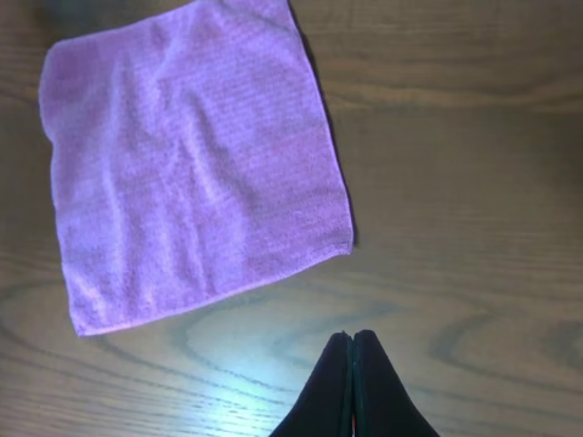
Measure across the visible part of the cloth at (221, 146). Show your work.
Real size ≈ 29.1 cm
Opposite edges: (52, 195), (326, 117)
Apparent size = √((326 - 52)² + (195 - 117)²) = 285 px
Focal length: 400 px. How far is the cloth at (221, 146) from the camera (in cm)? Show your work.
Distance from the camera = focal length × real size / apparent size = 400 × 29.1 / 285 = 40.8 cm
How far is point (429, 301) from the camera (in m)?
0.34
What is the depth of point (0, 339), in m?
0.38
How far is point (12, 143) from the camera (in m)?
0.42
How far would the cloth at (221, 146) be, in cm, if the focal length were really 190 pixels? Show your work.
Distance from the camera = focal length × real size / apparent size = 190 × 29.1 / 285 = 19.4 cm
